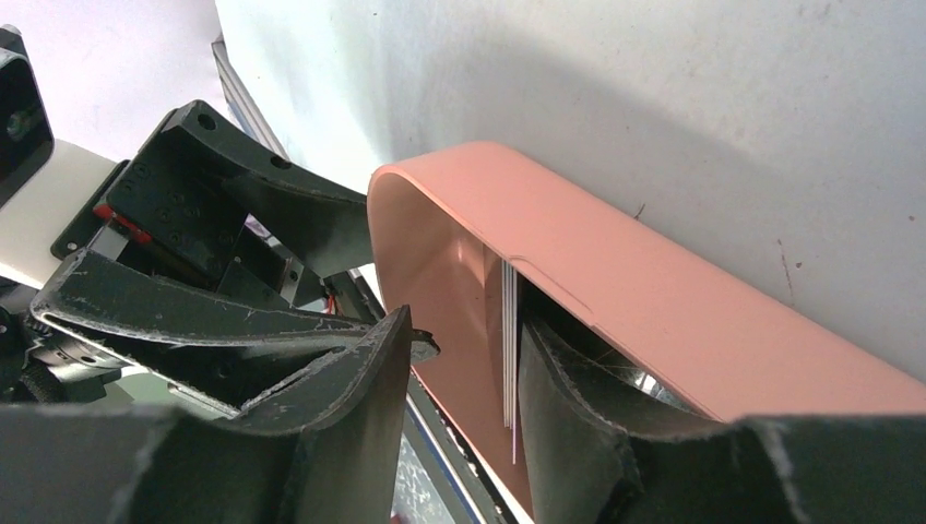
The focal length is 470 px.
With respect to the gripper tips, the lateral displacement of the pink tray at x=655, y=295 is 4.3 centimeters to the right.
